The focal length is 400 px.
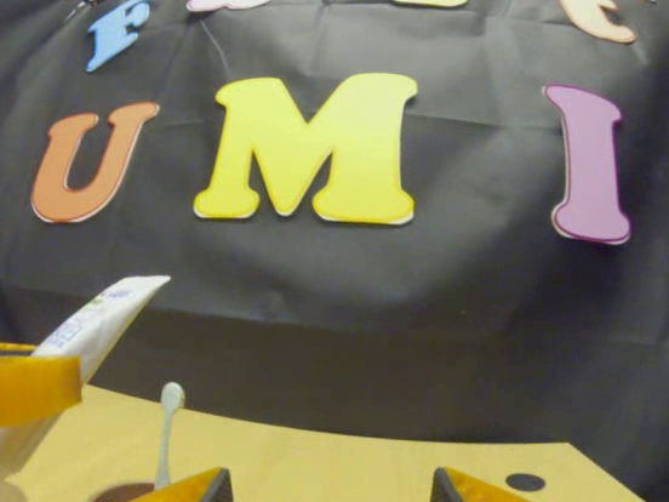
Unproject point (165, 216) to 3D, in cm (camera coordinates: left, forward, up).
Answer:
(28.9, 62.8, 7.6)

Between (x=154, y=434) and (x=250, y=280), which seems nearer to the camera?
(x=154, y=434)

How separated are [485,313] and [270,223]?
362 mm

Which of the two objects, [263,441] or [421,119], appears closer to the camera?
[263,441]

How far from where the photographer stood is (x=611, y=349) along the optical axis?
0.485 metres

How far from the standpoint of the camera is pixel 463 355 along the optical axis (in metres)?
0.532

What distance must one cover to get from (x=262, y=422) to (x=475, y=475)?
1.142 ft

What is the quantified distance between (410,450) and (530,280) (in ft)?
1.074

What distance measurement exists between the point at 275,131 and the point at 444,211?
0.323m

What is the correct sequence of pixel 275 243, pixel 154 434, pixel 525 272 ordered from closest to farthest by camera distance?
pixel 154 434, pixel 525 272, pixel 275 243

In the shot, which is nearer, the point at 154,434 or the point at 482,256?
the point at 154,434

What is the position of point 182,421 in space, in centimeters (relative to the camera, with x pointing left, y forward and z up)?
(22.7, 48.9, -27.5)

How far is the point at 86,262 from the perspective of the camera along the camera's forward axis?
24.51 inches

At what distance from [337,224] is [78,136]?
651mm

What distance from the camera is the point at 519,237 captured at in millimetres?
537

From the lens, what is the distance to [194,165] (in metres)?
0.648

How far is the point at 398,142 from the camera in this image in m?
0.607

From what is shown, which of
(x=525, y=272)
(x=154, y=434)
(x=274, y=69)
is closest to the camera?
(x=154, y=434)

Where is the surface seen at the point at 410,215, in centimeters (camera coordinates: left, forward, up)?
(-11.3, 57.8, 6.3)

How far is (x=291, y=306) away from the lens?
576mm

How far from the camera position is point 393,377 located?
1.785 feet

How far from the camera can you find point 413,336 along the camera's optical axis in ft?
1.787

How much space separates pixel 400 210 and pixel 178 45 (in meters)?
0.687
